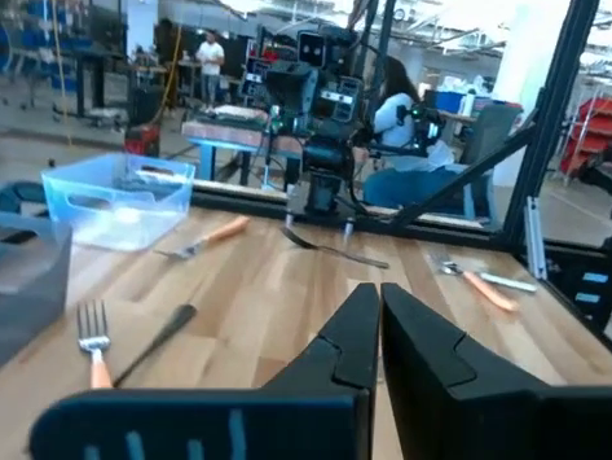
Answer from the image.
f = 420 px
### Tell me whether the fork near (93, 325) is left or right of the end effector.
From what I can see, left.

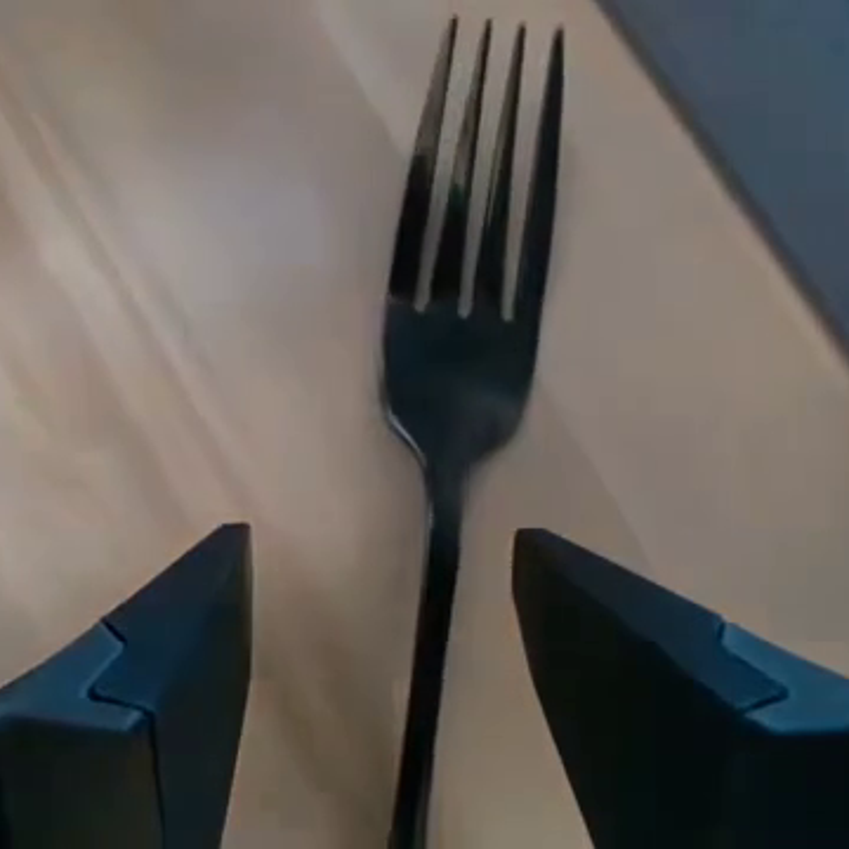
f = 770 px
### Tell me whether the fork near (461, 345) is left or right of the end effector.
From what I can see, right.

